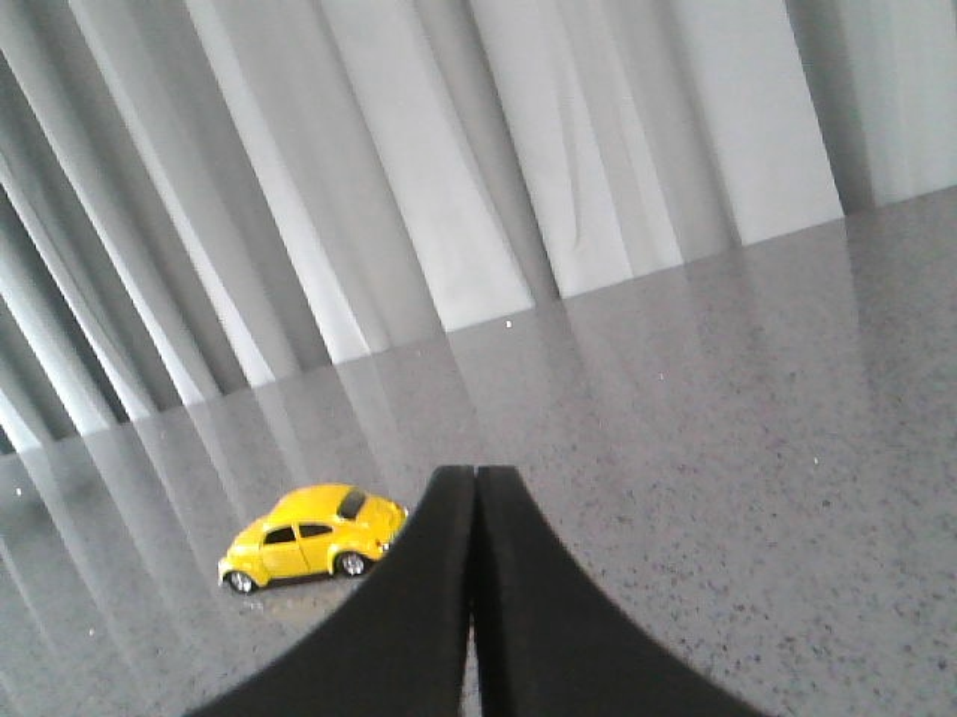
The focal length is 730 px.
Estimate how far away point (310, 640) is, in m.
0.068
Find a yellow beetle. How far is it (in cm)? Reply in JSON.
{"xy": [334, 529], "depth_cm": 38.0}
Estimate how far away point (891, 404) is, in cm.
36.1
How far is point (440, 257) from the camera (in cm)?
73.6
